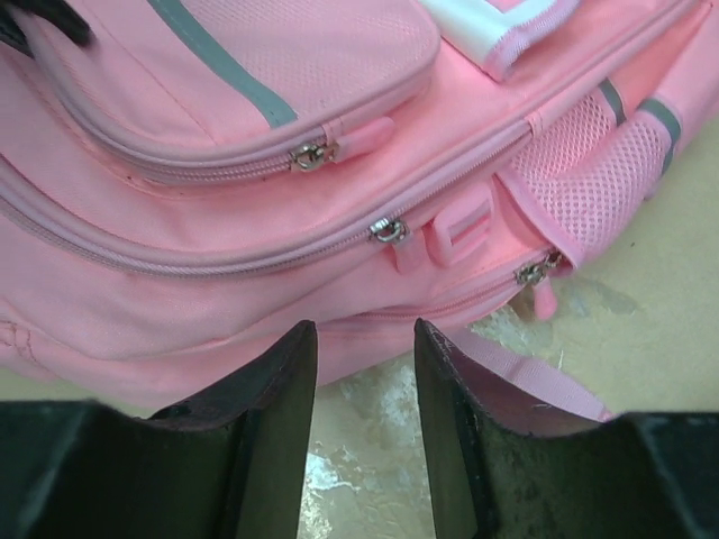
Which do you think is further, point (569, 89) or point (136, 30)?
point (569, 89)

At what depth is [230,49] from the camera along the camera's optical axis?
155mm

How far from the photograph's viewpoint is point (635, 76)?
22.0 centimetres

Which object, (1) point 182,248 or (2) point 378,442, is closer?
(1) point 182,248

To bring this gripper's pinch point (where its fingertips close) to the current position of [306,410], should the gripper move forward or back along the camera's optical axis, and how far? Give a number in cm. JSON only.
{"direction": "back", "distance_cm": 3.0}

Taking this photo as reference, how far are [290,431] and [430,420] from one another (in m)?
0.035

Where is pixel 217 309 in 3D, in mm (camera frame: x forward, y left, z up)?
(158, 54, -12)

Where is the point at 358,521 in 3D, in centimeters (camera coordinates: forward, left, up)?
(22.6, 0.5, -12.6)

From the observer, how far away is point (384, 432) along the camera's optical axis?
23.6cm

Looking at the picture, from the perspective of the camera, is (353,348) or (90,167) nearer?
(90,167)

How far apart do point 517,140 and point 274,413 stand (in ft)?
0.523

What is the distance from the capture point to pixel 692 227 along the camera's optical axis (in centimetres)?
26.0

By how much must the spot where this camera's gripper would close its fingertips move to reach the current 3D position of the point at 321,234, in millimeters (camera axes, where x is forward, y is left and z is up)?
(5, 15, 33)

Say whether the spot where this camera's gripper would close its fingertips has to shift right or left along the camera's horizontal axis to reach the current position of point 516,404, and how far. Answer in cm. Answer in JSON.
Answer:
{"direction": "right", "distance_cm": 2.7}

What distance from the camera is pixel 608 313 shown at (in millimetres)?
249

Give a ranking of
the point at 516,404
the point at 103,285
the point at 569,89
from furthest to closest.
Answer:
the point at 569,89, the point at 103,285, the point at 516,404

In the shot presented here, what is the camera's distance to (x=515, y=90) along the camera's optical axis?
0.631ft

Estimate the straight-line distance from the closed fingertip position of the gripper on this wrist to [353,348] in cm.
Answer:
6.4

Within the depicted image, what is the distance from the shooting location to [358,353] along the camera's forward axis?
213 millimetres

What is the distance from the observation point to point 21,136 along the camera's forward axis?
0.136 m

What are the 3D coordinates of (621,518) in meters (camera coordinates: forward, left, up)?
(0.034, -0.020, -0.019)

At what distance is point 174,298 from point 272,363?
7.1 centimetres

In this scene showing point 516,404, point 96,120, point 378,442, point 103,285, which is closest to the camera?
point 516,404

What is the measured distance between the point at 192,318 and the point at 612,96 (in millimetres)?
218

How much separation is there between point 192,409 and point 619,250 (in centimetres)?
25.8

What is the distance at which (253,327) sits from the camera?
172mm
